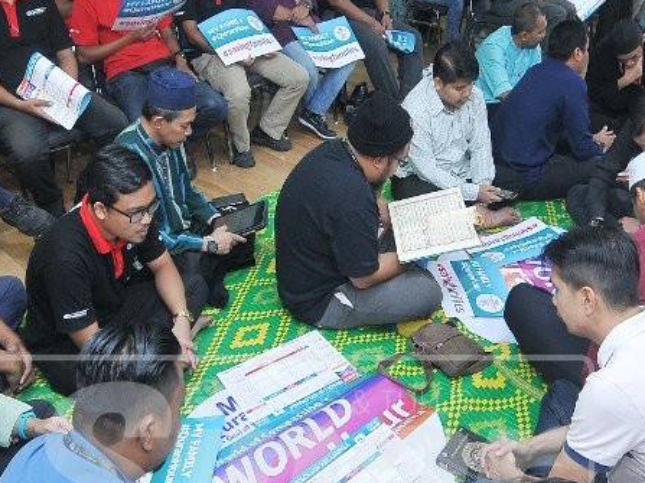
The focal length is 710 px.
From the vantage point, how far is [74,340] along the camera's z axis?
2524mm

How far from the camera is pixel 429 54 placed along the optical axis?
6756mm

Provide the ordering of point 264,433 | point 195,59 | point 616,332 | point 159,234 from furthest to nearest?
point 195,59 > point 159,234 > point 264,433 > point 616,332

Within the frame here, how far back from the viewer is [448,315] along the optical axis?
3119 millimetres

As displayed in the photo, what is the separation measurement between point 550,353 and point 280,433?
1.02 metres

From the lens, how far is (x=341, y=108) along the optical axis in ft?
17.8

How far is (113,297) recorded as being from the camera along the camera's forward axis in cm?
262

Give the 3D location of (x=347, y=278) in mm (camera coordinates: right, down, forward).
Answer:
(100, 155, 2968)

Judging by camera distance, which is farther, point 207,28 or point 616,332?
point 207,28

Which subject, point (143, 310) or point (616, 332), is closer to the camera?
point (616, 332)

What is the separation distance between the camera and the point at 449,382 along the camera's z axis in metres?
2.77

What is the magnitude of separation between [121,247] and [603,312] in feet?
5.29

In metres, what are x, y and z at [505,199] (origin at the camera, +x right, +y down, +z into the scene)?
(1.01, -0.23, 3.95)

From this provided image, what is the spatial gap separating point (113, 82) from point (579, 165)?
9.03 feet

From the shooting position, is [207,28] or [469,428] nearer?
[469,428]

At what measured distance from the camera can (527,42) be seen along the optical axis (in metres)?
4.34

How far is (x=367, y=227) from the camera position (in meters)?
2.68

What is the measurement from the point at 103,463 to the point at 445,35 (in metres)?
5.95

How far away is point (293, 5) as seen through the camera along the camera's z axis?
5.03m

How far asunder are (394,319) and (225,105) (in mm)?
1990

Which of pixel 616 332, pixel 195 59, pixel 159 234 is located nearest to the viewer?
pixel 616 332

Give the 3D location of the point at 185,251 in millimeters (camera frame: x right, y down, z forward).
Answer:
(-611, 44, 3130)

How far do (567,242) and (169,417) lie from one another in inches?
44.8
